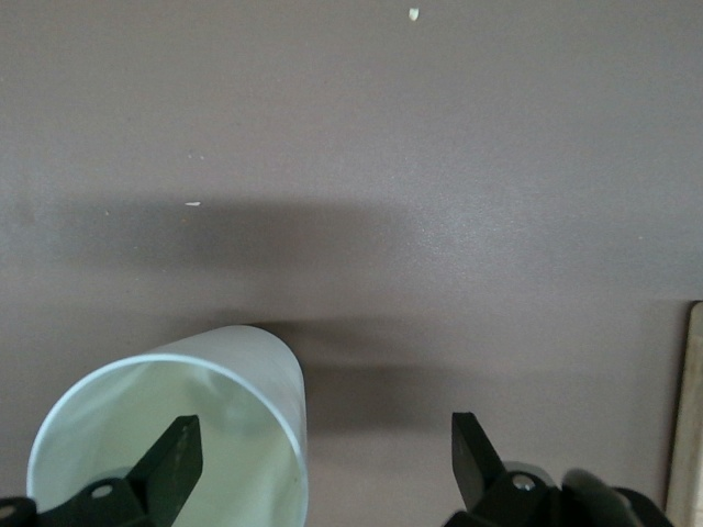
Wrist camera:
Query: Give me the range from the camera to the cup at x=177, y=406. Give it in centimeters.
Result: 19.1 cm
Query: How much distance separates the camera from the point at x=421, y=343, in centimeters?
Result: 19.3 cm
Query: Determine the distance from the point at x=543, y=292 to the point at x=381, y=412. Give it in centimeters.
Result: 9.1 cm
